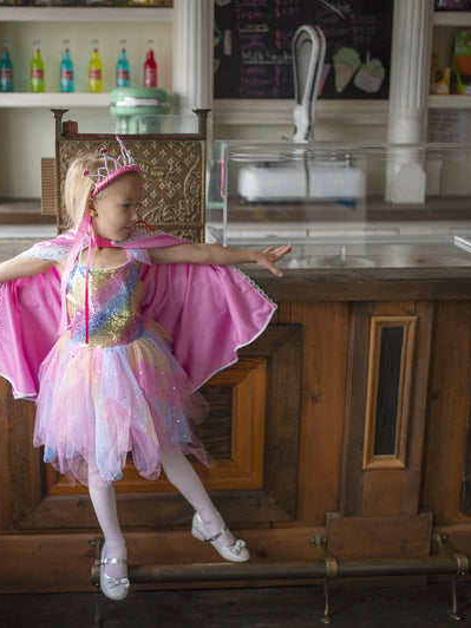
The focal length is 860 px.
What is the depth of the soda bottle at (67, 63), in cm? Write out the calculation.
Opposite edges: (67, 40), (66, 93)
Real size: about 25.5 cm
Size in the image = sqrt((67 - 66)^2 + (93 - 40)^2) = 53 px
Distance = focal length * real size / size in the image = 860 * 25.5 / 53 = 413.8 cm
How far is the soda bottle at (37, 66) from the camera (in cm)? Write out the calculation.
Opposite edges: (36, 39), (37, 93)
Real size: about 25.8 cm
Size in the image = sqrt((37 - 36)^2 + (93 - 39)^2) = 54 px
Distance = focal length * real size / size in the image = 860 * 25.8 / 54 = 410.9 cm
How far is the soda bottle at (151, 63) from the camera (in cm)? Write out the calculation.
Opposite edges: (150, 39), (150, 87)
Real size: about 23.4 cm
Size in the image = 87 - 39 = 48 px
Distance = focal length * real size / size in the image = 860 * 23.4 / 48 = 419.2 cm
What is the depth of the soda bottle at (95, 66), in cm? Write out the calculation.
Opposite edges: (95, 40), (95, 93)
Real size: about 25.7 cm
Size in the image = 93 - 40 = 53 px
Distance = focal length * real size / size in the image = 860 * 25.7 / 53 = 417.0 cm
